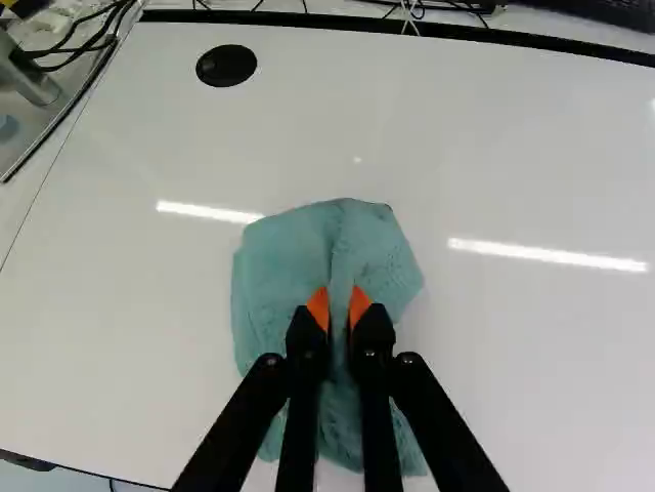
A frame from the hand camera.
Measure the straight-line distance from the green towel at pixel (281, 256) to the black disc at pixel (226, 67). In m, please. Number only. 0.337
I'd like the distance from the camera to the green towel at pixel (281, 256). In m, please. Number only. 0.186
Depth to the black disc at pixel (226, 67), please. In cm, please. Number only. 34.8
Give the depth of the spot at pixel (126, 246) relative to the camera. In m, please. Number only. 0.254
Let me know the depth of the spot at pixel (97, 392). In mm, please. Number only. 204
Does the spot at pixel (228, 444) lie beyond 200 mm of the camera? no
